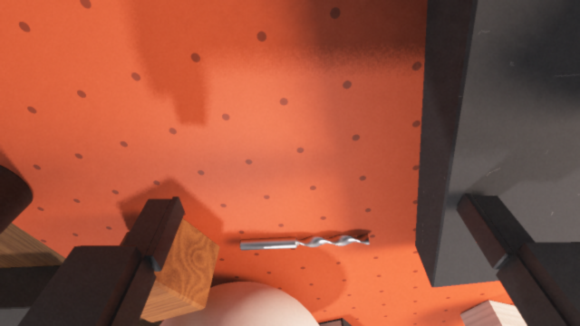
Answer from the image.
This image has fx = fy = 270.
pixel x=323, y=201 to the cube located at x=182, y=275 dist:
3.4 inches
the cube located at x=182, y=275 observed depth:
5.6 inches
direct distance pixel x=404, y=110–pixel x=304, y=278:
5.9 inches
